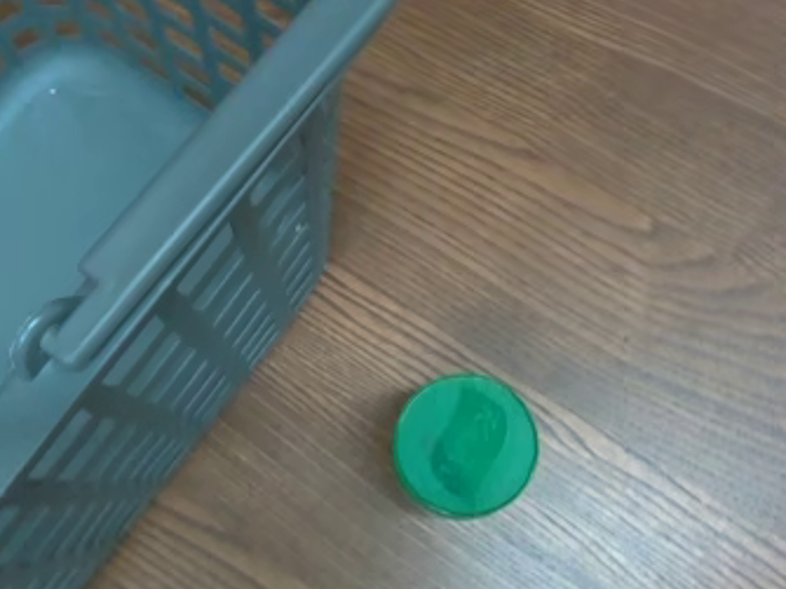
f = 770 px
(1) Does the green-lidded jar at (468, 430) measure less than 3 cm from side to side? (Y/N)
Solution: N
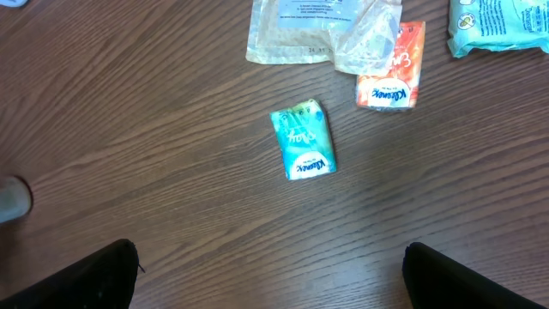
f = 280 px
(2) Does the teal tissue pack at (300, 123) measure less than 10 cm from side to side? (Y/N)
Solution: Y
